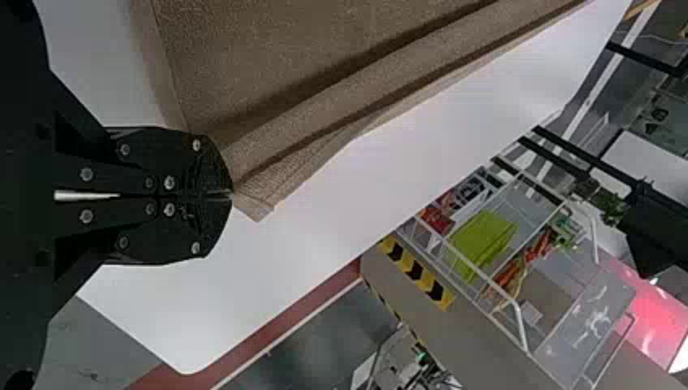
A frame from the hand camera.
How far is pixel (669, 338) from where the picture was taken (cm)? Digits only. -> 217.0
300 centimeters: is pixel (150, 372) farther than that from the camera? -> No.
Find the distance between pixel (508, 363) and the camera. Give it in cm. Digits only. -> 201.9
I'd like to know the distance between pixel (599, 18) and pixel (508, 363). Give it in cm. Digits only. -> 187.4
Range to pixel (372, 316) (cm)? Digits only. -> 458.9
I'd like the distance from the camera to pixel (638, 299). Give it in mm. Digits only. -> 2327
